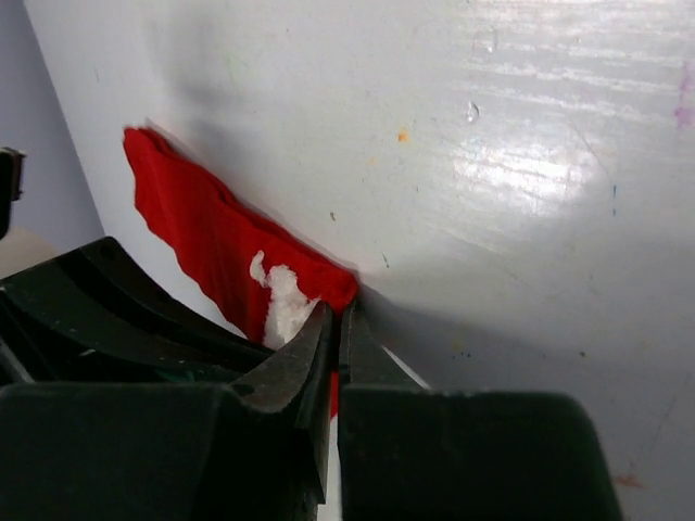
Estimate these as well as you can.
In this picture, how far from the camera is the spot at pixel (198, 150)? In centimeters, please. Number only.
21.1
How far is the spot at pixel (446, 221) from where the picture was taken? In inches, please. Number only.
4.1
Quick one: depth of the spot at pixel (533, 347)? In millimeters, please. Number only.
98
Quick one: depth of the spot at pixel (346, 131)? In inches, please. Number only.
4.8
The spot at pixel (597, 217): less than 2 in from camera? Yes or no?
No
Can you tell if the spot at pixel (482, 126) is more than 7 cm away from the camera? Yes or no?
Yes
